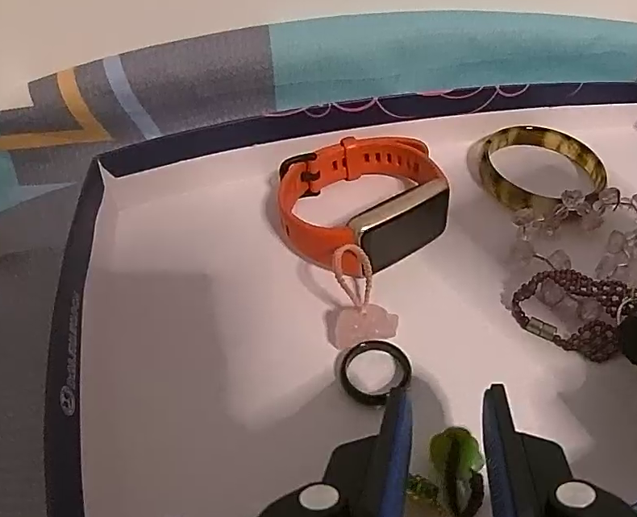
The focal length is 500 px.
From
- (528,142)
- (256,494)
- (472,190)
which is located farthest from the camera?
(528,142)

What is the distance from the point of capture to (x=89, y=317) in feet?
0.529

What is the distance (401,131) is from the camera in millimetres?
220

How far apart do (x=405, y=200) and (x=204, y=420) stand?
9.9 cm

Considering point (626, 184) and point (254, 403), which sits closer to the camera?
point (254, 403)

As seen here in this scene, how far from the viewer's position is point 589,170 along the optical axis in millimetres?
208

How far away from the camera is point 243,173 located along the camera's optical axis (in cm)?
21.5

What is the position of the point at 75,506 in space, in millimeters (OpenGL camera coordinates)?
(-69, -63, -109)

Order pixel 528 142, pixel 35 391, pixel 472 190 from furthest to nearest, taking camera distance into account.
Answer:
pixel 528 142 → pixel 472 190 → pixel 35 391

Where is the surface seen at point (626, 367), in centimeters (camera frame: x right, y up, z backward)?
(10.3, -3.8, -14.2)

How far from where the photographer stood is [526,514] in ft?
0.226

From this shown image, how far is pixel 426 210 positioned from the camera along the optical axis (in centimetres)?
17.3

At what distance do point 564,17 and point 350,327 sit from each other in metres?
0.252

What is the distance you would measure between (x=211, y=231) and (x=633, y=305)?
0.164 meters

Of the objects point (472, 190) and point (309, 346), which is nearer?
point (309, 346)

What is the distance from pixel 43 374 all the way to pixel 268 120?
13.6cm

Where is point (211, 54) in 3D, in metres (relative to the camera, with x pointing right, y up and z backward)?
(-0.062, 0.107, -0.246)

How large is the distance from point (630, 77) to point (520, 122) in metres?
0.140

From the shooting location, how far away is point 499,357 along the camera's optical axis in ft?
0.495

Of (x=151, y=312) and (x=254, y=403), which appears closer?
(x=254, y=403)

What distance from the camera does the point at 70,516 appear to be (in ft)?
0.345

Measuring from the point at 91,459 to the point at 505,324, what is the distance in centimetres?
14.1

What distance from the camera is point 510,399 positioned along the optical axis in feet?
0.462
